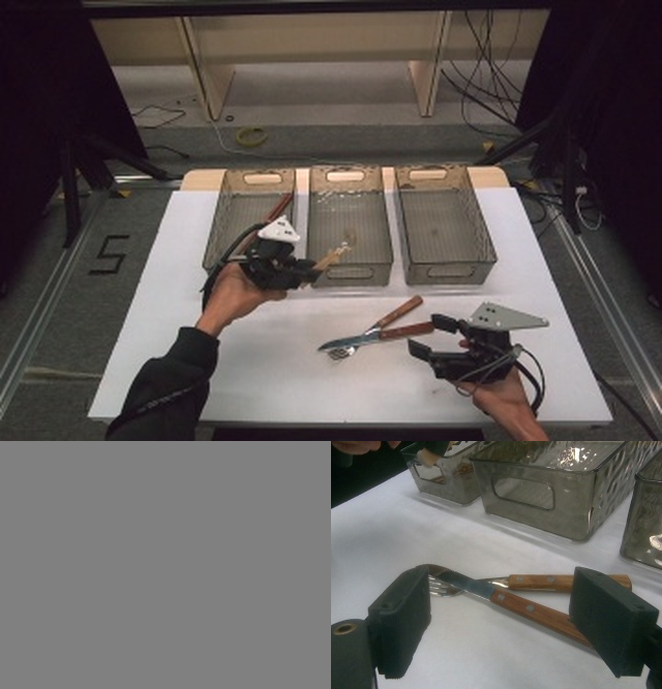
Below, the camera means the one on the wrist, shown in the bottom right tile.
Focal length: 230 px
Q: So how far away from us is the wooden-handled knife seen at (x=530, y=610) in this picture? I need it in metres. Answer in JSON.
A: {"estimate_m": 0.181}
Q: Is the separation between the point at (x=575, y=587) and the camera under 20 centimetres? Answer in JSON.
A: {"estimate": true}
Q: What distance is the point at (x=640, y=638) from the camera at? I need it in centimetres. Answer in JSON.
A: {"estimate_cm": 7.0}
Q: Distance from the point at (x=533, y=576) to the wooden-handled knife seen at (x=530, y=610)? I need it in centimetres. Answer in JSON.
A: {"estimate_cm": 3.6}
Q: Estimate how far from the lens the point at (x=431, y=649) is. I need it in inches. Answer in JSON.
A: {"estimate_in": 7.3}
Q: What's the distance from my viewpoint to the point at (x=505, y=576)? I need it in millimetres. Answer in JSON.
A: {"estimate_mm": 228}
